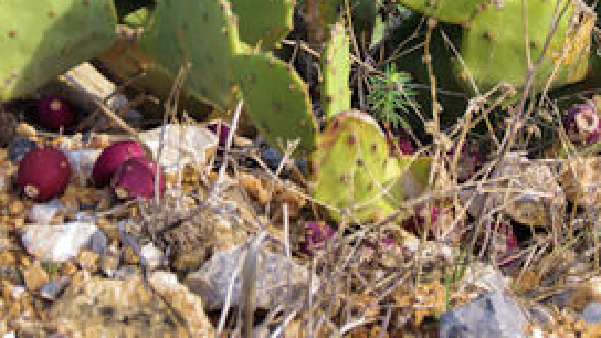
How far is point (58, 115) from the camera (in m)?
2.324
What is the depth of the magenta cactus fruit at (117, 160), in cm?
220.8
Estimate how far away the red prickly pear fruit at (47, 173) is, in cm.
219.6
